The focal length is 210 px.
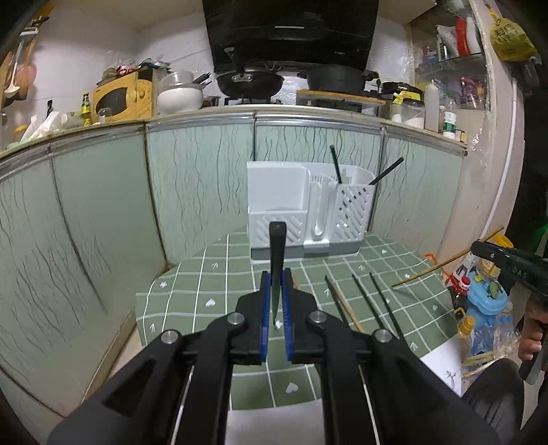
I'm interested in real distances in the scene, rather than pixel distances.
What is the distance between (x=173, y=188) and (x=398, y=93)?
115.2cm

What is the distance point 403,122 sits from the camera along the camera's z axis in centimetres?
66.4

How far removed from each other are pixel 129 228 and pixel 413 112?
1211 mm

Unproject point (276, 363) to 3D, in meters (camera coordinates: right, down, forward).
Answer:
(0.004, 0.173, 0.227)

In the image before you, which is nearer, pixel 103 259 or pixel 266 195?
pixel 266 195

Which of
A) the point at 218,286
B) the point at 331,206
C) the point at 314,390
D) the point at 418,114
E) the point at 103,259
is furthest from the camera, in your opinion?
the point at 418,114

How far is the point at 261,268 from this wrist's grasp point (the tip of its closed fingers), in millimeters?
274

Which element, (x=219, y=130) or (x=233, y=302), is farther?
(x=219, y=130)

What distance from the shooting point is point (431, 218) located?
28.85 inches

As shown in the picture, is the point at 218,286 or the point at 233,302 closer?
the point at 233,302

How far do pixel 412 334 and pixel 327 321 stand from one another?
0.975ft

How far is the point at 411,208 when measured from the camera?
72.0cm

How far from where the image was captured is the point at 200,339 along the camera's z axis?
7.0 centimetres

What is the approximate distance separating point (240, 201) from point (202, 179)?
0.17m

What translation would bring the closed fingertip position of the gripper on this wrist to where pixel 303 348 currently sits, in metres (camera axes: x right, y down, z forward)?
(0.011, 0.009, -0.065)

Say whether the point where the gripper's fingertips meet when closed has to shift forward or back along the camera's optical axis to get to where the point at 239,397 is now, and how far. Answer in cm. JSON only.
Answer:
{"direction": "forward", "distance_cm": 5.0}

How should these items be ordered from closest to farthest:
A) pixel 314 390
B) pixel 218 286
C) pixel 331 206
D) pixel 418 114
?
1. pixel 314 390
2. pixel 218 286
3. pixel 331 206
4. pixel 418 114

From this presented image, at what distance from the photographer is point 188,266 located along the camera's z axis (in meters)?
0.39

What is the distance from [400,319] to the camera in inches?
10.98

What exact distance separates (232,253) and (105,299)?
52.5 cm

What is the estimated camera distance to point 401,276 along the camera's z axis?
1.237 feet

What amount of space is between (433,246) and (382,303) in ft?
2.46

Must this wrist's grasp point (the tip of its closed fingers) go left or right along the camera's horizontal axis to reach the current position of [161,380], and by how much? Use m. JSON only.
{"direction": "left", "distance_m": 0.033}

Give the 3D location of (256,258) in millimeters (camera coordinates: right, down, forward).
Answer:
(-34, 63, 406)

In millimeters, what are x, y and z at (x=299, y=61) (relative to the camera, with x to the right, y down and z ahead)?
(148, -959, 943)

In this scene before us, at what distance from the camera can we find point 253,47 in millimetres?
859

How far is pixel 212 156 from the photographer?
0.71 m
